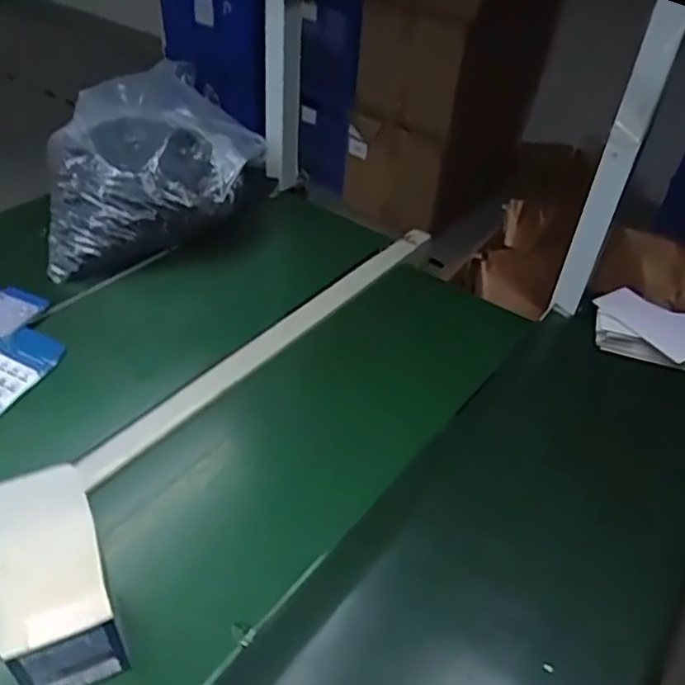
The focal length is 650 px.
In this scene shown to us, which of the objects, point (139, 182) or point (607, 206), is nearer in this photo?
point (139, 182)

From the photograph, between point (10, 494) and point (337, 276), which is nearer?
point (10, 494)

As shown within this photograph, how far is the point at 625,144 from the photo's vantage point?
86.4 centimetres

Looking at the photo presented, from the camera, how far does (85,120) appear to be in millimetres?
990

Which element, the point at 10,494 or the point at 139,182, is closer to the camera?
the point at 10,494

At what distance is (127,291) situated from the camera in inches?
38.71

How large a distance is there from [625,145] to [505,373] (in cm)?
36.4

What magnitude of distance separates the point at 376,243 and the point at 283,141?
23.7 cm

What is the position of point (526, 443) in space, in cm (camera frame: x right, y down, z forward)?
(30.5, 16.8, 107.8)

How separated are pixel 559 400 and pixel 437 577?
0.471m

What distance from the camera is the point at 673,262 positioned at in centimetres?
127.1

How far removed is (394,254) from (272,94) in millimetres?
325

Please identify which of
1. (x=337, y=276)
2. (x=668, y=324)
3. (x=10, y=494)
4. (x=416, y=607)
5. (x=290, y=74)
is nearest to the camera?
(x=10, y=494)

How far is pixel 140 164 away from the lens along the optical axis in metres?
0.943

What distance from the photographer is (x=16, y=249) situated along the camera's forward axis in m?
0.913

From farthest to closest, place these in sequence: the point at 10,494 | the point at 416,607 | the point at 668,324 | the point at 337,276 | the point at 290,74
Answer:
the point at 337,276 → the point at 290,74 → the point at 668,324 → the point at 416,607 → the point at 10,494

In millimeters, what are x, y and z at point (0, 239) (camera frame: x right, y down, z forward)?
(-472, -142, 897)

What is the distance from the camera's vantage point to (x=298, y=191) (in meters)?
1.188

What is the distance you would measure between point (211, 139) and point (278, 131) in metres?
0.133

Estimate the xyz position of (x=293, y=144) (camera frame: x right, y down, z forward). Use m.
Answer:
(-0.084, -0.340, 1.118)

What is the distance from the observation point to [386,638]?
1.910 ft

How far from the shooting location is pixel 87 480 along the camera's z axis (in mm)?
731

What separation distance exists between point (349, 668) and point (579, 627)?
9.70 inches
